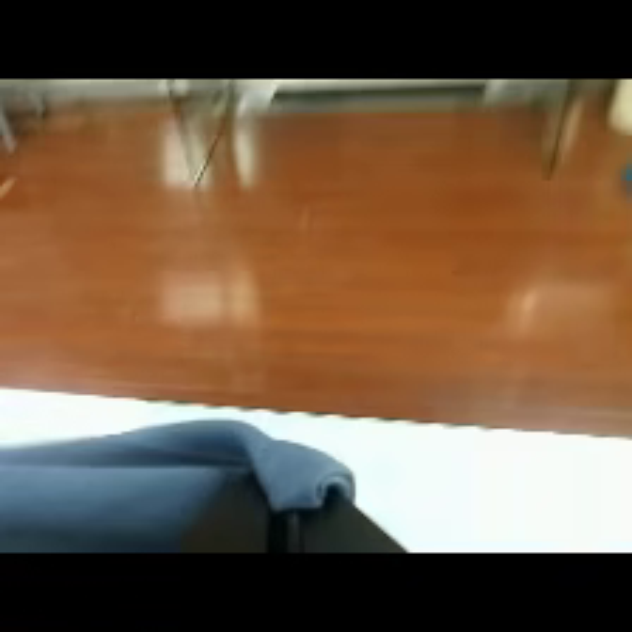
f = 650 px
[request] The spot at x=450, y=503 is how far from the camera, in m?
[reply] 0.710m
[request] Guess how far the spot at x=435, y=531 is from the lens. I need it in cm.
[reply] 69.3cm
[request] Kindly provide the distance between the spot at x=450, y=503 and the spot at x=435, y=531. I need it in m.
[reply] 0.037m
